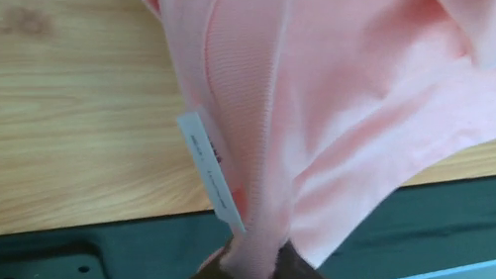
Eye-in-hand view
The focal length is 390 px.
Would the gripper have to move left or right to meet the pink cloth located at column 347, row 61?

Right

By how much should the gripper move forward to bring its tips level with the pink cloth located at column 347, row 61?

Roughly 2.8 in

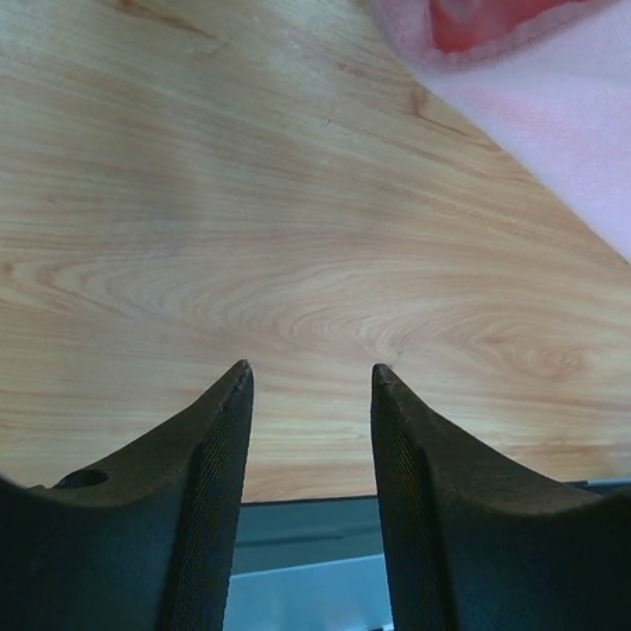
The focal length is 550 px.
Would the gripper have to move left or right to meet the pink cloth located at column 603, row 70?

Right

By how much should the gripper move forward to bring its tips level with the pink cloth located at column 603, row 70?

Roughly 2.4 in

